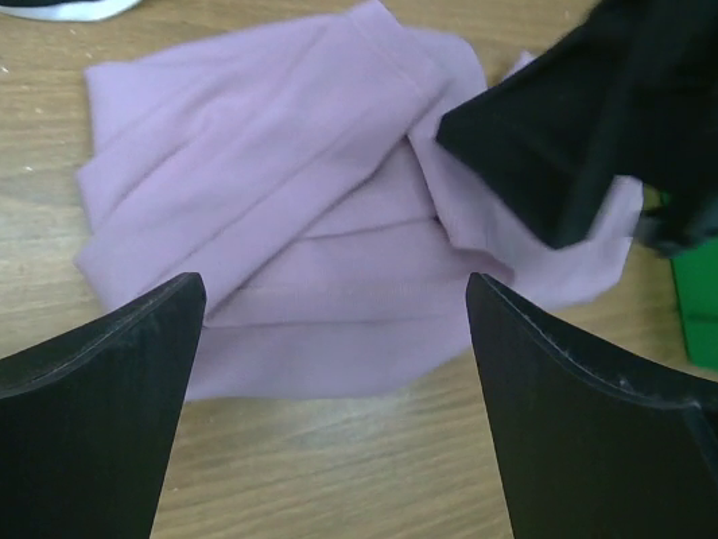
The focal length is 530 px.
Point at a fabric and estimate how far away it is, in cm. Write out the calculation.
Position in the image: (270, 162)
Edge pixels: (309, 17), (396, 386)
Apparent span = √((396 − 309)² + (386 − 17)²) = 379 px
Real span ≈ 18.7 cm
Distance from the camera = focal length × real span / apparent span = 530 × 18.7 / 379 = 26.2 cm
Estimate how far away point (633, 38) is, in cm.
13.4
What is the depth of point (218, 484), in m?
0.25
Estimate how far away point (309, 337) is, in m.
0.24
